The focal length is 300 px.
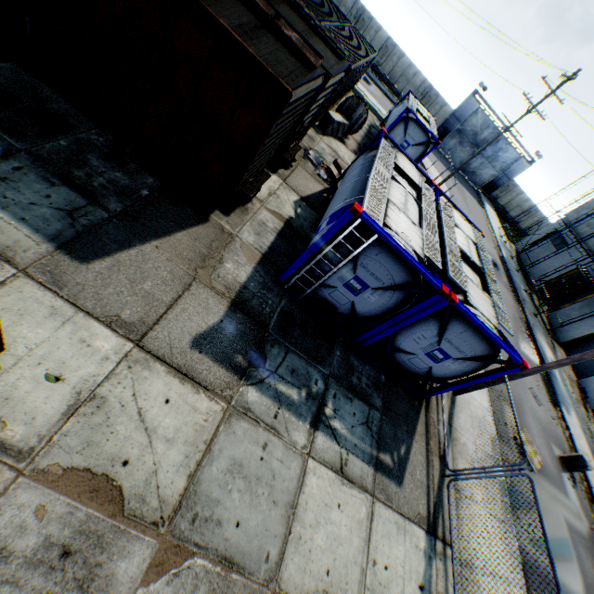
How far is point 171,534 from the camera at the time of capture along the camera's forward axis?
4.23 metres

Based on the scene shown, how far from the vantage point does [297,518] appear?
5352 millimetres

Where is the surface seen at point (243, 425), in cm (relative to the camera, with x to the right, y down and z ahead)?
(-101, 242, 560)

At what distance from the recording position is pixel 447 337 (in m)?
7.55

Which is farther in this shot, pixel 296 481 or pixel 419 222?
pixel 419 222

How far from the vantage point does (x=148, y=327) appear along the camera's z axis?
5.45 m

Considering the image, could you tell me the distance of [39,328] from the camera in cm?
450

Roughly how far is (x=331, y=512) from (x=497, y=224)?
39476 mm

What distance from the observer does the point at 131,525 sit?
4.03 meters

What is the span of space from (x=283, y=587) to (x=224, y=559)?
114cm

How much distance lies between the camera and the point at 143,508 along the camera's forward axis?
419 cm

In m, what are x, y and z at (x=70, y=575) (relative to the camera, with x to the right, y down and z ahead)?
(-2.68, 3.30, 3.51)

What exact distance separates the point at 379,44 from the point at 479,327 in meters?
39.6

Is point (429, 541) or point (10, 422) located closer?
point (10, 422)

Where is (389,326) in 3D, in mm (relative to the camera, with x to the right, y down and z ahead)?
(2484, 786, 7988)

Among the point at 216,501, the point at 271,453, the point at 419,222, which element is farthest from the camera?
the point at 419,222

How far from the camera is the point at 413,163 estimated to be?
36.8 ft

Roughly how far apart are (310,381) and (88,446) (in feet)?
14.2

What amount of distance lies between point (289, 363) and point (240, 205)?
190 inches

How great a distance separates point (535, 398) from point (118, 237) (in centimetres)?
1976

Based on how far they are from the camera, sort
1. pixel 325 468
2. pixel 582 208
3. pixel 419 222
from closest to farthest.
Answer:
pixel 325 468
pixel 419 222
pixel 582 208

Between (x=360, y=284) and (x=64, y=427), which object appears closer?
(x=64, y=427)

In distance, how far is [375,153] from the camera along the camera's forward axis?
34.4 feet
